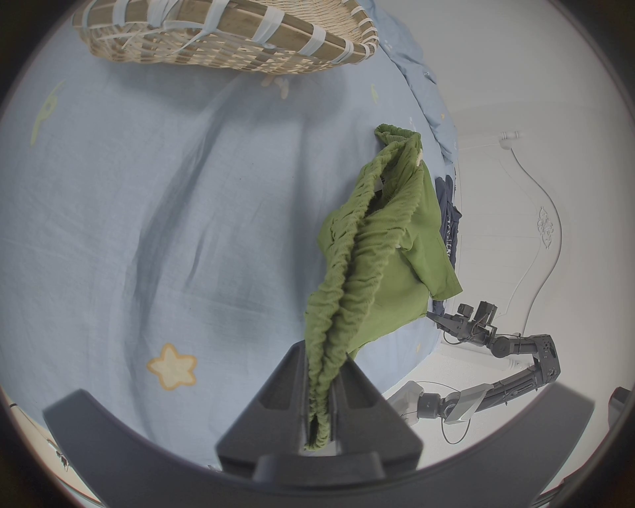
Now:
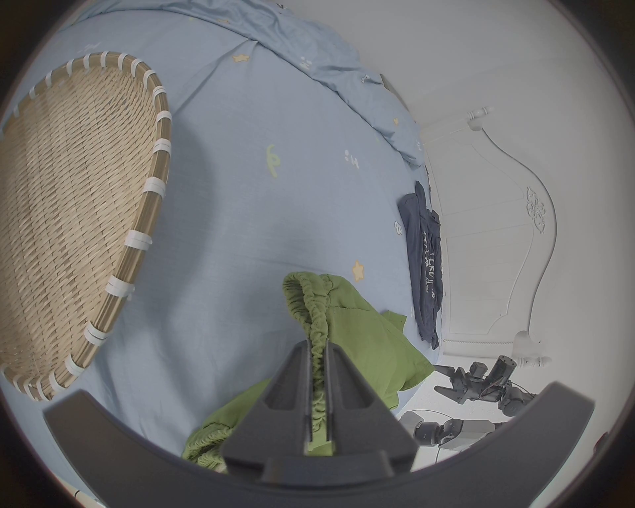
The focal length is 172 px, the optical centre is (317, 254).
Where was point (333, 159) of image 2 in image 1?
[403, 117]
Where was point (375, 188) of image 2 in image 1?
[424, 156]
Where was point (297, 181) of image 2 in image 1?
[386, 115]
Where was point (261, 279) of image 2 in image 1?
[366, 156]
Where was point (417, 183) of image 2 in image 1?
[447, 176]
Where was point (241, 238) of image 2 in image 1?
[358, 122]
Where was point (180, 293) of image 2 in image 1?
[318, 123]
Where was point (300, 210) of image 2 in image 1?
hidden
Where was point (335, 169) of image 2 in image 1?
[404, 124]
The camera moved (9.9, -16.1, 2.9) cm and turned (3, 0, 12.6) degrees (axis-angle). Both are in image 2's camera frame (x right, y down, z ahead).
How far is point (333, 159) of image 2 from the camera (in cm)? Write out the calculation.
In image 1: (403, 117)
Lens distortion: too large to triangulate
Estimated depth ≈ 30.1 cm
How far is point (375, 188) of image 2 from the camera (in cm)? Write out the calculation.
In image 1: (424, 156)
Lens distortion: too large to triangulate
Estimated depth ≈ 39.6 cm
